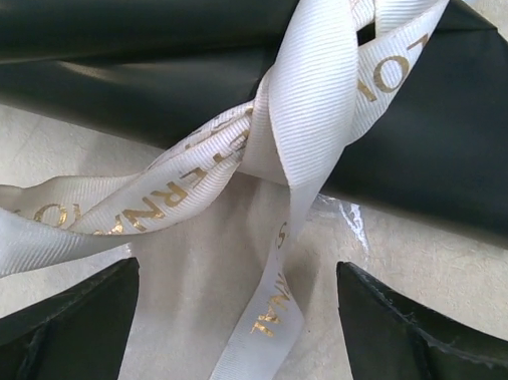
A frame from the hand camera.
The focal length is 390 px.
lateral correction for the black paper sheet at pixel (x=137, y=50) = Left 2 cm
